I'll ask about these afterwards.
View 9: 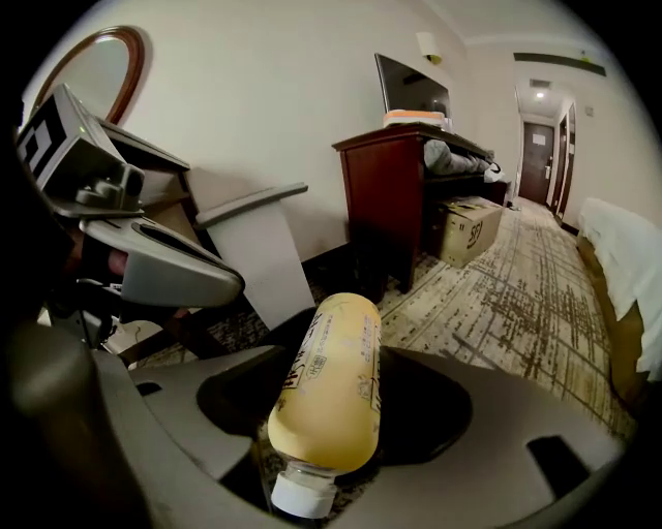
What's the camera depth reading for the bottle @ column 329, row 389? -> Roughly 2.6 inches.
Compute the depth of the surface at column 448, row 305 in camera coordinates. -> Roughly 23.9 inches.
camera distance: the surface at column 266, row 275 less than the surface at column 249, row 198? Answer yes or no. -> No.
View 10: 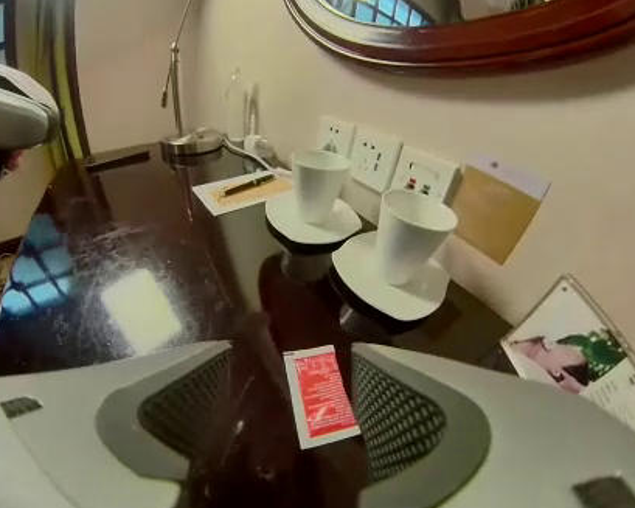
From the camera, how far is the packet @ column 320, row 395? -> Roughly 7.0 inches.
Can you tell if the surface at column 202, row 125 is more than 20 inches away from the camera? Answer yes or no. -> Yes.
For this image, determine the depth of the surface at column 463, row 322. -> Roughly 10.3 inches.
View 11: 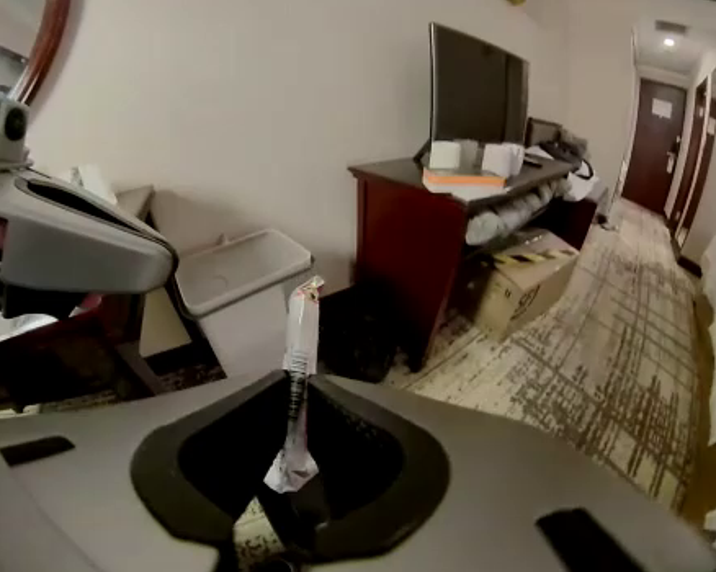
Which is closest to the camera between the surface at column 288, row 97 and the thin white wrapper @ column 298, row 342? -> The thin white wrapper @ column 298, row 342.
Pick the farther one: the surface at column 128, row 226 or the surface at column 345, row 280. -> The surface at column 345, row 280.
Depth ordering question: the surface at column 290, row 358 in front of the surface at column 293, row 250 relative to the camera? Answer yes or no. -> Yes.
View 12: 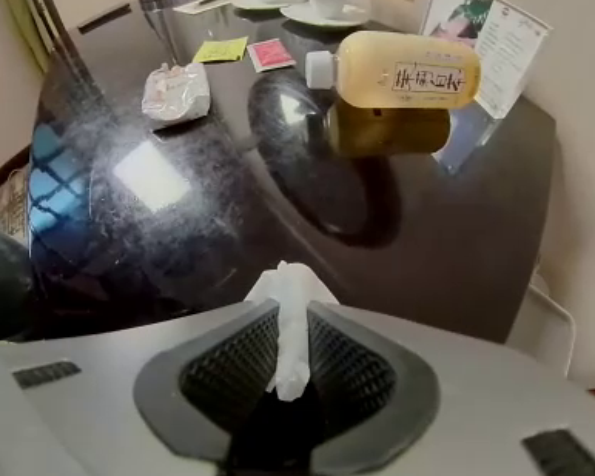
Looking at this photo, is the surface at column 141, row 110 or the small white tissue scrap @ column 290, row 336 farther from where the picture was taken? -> The surface at column 141, row 110.
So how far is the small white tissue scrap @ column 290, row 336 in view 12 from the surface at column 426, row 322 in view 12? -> Roughly 2.9 inches.
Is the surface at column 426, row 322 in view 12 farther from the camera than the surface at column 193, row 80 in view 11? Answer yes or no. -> No.
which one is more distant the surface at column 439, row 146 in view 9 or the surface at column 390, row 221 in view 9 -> The surface at column 390, row 221 in view 9.
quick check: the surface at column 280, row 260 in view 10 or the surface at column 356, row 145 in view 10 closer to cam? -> The surface at column 280, row 260 in view 10.
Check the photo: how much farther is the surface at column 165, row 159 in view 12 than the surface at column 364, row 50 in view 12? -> Roughly 1.2 inches.
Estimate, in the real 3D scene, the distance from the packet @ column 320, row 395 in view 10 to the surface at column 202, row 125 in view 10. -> Roughly 47.8 inches.
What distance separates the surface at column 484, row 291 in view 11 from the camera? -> Roughly 41.4 inches.
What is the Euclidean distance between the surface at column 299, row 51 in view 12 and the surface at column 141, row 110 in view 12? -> Roughly 7.8 inches.
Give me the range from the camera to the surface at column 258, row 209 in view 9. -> Roughly 15.9 inches.
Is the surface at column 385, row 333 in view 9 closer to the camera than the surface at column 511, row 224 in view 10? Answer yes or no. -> No.
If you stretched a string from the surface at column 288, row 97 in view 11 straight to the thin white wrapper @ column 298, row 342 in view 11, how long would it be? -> Roughly 29.5 inches.
